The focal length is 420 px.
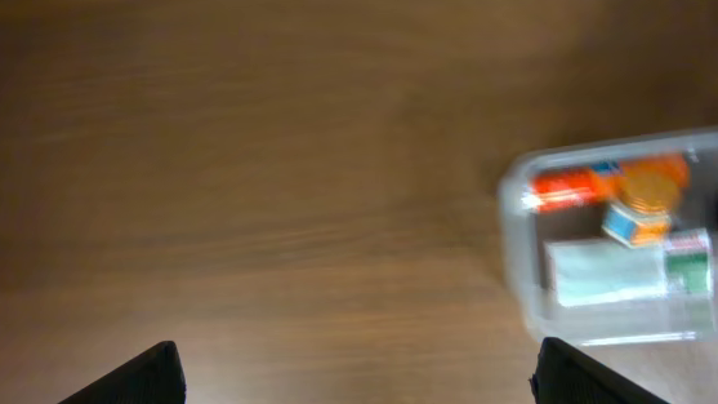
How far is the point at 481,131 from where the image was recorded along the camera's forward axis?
0.38m

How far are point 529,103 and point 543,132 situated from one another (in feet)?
0.09

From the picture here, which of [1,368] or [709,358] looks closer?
[709,358]

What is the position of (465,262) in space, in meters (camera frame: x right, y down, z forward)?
(0.098, 0.055, 0.380)

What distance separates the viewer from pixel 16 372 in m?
0.43

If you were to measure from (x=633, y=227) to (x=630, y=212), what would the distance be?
0.01 metres

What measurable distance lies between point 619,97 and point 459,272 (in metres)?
0.21

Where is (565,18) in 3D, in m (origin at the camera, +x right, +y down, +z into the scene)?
(0.182, -0.161, 0.369)

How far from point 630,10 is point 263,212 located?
0.37 meters

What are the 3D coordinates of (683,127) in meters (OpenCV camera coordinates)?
(0.283, -0.065, 0.359)

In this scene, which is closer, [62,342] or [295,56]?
[295,56]

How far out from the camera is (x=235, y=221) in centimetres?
40.2

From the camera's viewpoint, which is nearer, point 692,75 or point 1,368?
point 692,75

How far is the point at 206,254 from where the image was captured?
405mm

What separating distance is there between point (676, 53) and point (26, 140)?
61.7 cm

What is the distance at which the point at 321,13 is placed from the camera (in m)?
0.39

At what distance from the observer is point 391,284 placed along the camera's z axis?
38.7 cm

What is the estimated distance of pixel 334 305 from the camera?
0.39 m

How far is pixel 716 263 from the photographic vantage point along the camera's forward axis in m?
0.36

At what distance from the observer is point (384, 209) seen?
387 millimetres

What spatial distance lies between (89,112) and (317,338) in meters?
0.32
